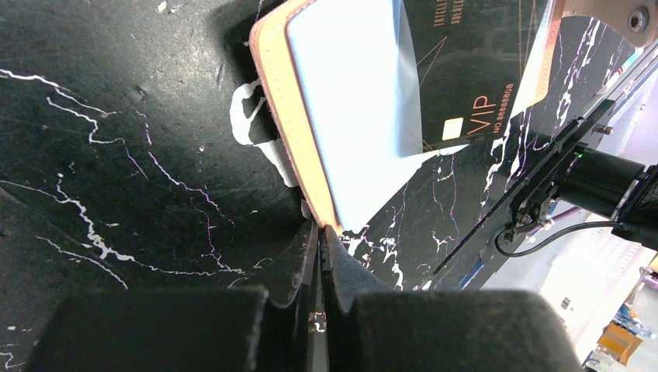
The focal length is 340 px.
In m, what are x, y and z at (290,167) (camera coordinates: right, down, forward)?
(-0.012, -0.008, 0.128)

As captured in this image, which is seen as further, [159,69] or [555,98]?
[555,98]

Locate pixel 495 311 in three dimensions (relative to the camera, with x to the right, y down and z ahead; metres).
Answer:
(0.017, 0.012, 0.032)

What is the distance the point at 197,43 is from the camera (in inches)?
3.50

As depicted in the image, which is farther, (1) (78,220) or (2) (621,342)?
(2) (621,342)

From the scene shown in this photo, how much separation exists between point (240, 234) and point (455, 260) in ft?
0.748

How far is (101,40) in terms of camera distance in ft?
0.250

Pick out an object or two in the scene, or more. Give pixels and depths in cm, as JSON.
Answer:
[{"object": "black credit card marked VIP", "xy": [465, 70], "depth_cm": 13.7}]

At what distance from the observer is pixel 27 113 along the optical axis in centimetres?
7.3

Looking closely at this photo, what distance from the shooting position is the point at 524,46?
0.434 feet

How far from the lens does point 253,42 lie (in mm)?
91

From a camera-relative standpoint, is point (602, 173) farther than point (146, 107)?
Yes

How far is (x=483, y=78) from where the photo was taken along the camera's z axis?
14.0cm

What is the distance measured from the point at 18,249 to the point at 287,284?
0.069 metres

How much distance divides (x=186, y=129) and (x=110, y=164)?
22mm

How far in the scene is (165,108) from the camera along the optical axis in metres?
0.091

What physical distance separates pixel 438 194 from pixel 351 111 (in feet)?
0.400

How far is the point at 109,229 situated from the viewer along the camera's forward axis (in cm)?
9.6
